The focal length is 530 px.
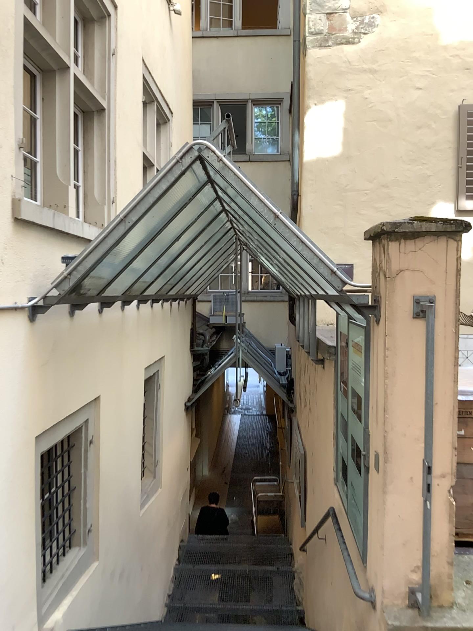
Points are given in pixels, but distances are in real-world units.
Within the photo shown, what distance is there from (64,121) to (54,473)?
245 cm

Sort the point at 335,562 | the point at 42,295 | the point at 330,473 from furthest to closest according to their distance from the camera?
the point at 330,473
the point at 335,562
the point at 42,295

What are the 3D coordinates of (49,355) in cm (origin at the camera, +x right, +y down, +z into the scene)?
(-112, 25, 315)

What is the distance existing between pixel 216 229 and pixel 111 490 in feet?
8.15

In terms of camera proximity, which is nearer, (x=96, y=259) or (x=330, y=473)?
(x=96, y=259)

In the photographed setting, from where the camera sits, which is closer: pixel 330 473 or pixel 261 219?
pixel 261 219

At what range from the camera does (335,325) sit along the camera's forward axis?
4.38m

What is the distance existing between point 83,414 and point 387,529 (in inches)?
84.6

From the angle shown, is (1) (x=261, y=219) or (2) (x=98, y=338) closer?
(1) (x=261, y=219)

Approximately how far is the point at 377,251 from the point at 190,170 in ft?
4.01

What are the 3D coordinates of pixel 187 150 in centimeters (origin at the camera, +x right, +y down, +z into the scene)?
(-27, -86, 280)

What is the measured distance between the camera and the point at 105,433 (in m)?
4.50

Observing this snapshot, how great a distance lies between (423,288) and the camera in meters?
2.41

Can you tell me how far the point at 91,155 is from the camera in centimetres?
437

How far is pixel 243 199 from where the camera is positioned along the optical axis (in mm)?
2930

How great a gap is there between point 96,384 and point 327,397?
1.91m

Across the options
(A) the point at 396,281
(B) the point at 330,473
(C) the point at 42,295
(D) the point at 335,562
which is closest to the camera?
(A) the point at 396,281

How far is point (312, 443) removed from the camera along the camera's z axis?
195 inches

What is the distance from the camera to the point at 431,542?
2447mm

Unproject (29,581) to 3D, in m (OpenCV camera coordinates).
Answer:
(-1.13, 1.46, 2.88)

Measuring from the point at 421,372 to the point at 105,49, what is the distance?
4.00m

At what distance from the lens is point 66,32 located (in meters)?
3.69

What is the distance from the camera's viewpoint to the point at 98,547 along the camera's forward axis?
4312 millimetres
